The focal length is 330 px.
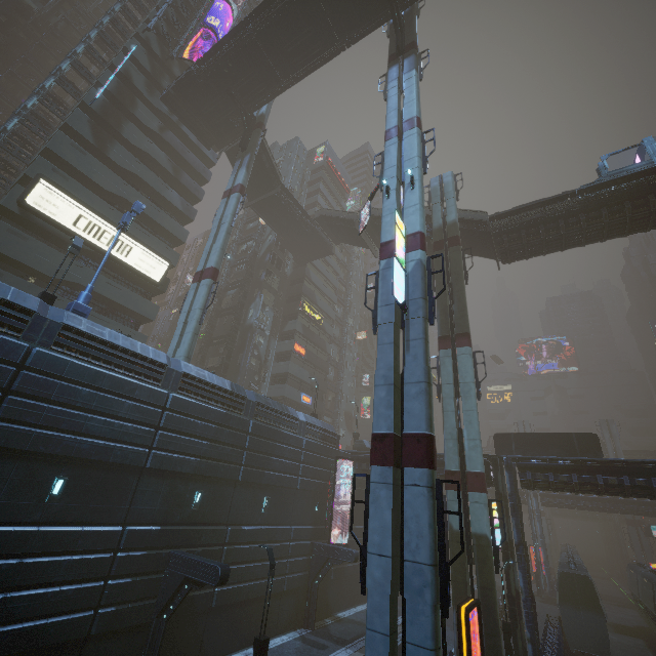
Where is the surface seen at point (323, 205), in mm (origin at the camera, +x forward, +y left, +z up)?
(55719, 784, 20807)

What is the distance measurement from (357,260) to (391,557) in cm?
6562

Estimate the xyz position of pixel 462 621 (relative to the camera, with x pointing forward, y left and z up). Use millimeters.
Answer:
(12094, -4970, -10828)

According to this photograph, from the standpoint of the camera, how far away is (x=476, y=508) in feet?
59.7

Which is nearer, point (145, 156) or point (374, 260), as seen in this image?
point (145, 156)

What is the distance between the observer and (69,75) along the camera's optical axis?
52.5 m

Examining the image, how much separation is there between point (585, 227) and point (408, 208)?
17799 millimetres

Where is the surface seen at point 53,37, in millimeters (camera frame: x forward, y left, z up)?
(50500, 42215, 44740)

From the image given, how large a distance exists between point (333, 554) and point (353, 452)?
9.66m

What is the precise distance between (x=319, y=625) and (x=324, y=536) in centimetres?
528

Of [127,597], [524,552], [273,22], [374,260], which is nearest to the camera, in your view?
[127,597]

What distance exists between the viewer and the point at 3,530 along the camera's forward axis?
11.1 metres

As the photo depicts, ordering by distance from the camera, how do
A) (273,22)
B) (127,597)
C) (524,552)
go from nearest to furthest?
(127,597) < (524,552) < (273,22)

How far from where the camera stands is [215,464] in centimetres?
1852

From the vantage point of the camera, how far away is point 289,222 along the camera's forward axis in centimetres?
4153

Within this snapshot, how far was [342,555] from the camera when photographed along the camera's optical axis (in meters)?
22.9

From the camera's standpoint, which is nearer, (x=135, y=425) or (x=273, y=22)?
(x=135, y=425)

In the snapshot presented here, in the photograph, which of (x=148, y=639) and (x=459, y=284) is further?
(x=459, y=284)

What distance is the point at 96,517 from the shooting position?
1356 centimetres

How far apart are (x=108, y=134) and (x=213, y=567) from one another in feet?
110

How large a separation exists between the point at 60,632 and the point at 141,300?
22.2 metres

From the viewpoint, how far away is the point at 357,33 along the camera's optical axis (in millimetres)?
26531

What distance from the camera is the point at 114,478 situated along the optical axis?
1433cm
